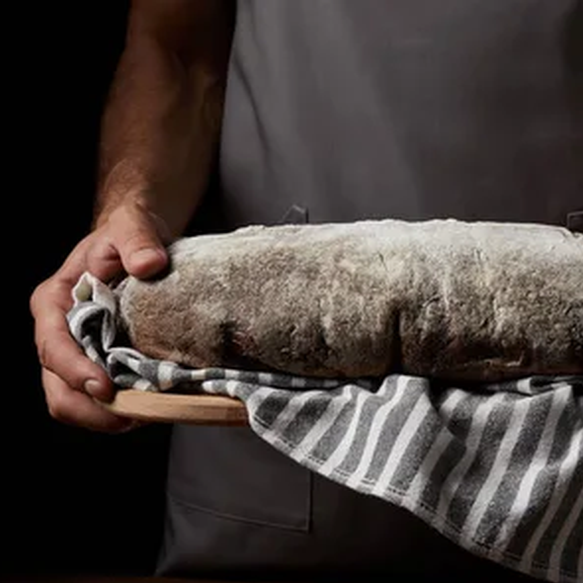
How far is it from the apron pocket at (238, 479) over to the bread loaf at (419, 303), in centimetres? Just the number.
44.4
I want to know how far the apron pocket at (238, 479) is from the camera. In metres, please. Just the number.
1.763
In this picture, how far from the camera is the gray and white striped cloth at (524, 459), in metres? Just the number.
1.346
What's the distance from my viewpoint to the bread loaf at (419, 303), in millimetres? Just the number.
1354
